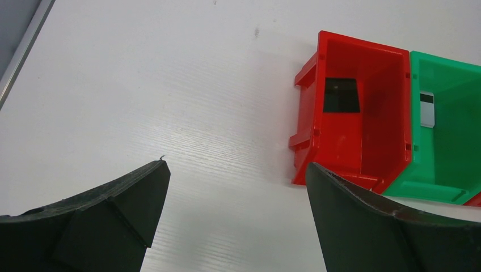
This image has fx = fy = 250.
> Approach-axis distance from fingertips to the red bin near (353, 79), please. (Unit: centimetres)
About 21.1 cm
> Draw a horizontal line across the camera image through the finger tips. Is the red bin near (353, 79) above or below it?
Above
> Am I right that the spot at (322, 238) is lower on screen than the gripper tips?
Yes
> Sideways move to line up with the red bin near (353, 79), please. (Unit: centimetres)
Right: 16.1 cm
